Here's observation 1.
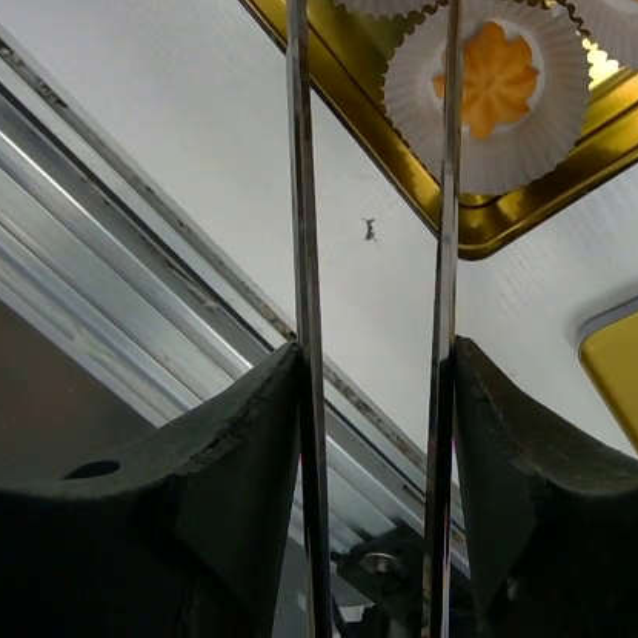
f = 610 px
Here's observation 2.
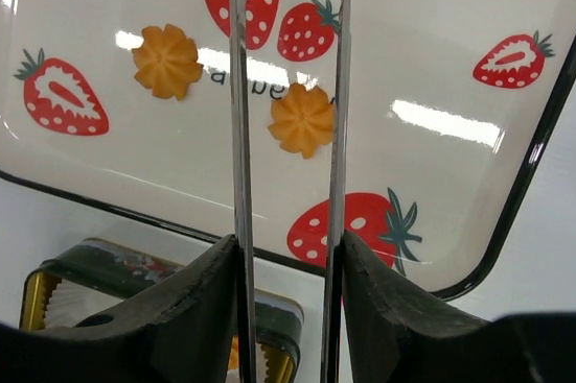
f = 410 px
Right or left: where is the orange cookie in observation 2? left
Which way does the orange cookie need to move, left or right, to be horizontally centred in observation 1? left
